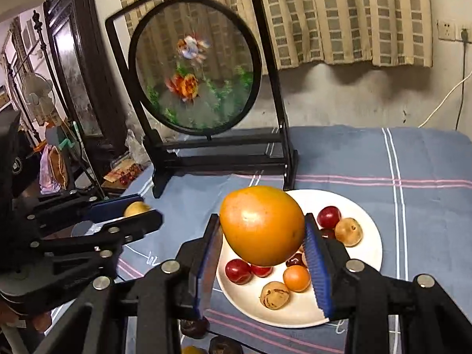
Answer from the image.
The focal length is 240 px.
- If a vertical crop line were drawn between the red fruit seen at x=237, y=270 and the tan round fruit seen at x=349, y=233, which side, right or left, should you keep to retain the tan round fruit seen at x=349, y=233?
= right
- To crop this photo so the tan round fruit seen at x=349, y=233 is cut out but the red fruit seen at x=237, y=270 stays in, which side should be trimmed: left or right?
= right
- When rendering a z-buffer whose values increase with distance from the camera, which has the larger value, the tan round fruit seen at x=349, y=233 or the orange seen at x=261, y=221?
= the tan round fruit
